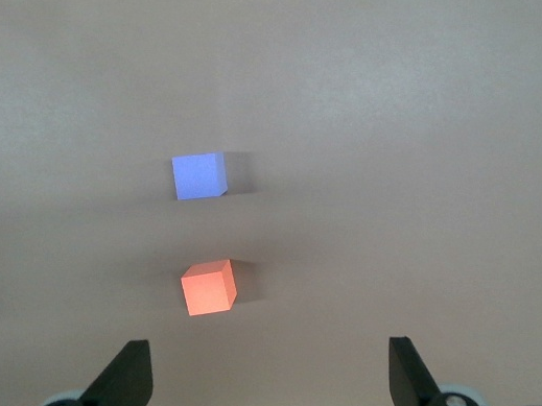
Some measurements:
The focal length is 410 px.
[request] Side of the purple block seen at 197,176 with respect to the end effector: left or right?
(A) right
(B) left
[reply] B
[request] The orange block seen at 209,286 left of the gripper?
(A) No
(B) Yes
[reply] B
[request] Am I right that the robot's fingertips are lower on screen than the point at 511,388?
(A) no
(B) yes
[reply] A
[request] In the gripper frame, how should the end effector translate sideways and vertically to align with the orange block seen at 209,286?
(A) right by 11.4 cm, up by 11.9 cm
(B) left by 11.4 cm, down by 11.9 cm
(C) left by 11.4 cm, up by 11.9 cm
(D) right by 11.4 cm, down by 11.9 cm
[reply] B
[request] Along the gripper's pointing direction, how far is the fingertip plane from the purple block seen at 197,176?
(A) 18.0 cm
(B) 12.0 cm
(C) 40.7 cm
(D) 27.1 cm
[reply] C
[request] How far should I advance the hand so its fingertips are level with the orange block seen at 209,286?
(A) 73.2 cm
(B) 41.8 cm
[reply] B
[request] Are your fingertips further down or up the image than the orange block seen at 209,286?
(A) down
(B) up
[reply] A
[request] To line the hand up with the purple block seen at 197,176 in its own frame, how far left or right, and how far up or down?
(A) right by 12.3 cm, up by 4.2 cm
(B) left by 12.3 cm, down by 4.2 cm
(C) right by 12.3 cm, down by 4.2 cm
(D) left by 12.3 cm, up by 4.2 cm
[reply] D
